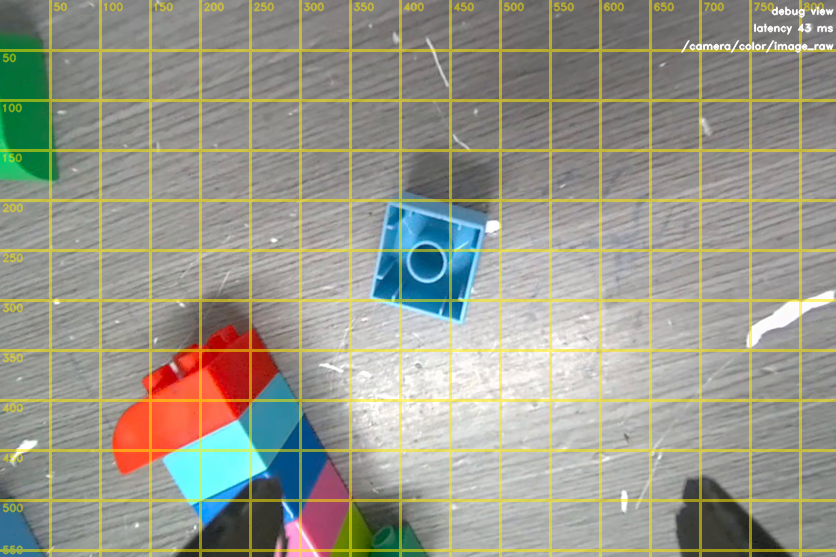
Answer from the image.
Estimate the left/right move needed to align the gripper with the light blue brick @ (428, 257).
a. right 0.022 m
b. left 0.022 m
b
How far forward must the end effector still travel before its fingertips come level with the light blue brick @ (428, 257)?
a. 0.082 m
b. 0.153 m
a
